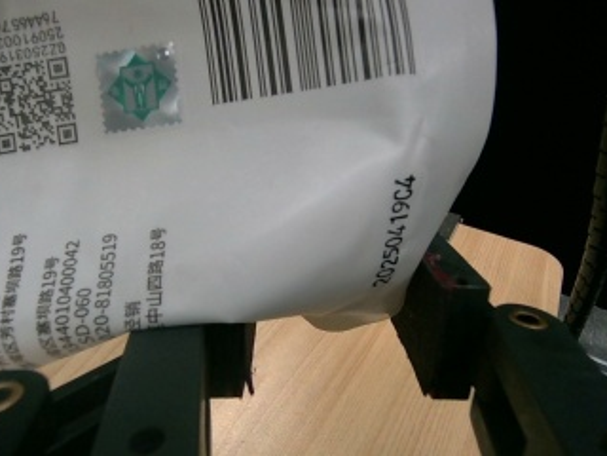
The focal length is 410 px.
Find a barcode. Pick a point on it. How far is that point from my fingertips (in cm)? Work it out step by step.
Where the fingertips would meet: pixel (318, 255), depth ~ 11.4 cm
Barcode: pixel (289, 46), depth ~ 6.0 cm
Forward = object depth - fingertip depth = 6.0 - 11.4 = -5.4 cm
Right of the fingertips ~ -0.9 cm
Down from the fingertips ~ -3.4 cm
Straight-line distance = sqrt(forward**2 + right**2 + down**2) = sqrt((-5.4)**2 + (-0.9)**2 + (-3.4)**2) = 6.4 cm
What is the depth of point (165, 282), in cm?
5.9
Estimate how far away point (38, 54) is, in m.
0.061
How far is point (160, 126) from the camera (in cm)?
6.2
